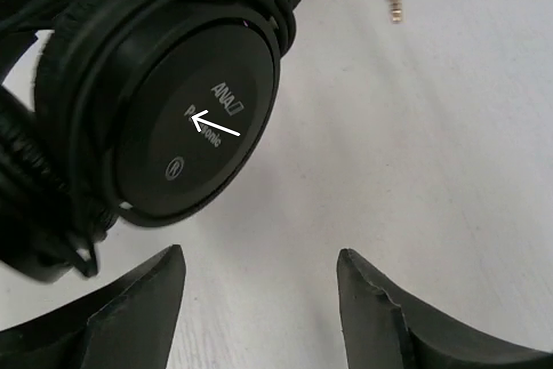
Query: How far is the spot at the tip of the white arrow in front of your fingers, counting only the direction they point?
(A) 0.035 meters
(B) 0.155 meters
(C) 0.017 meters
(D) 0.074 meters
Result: (C)
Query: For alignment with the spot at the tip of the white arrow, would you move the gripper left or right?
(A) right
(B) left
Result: (B)
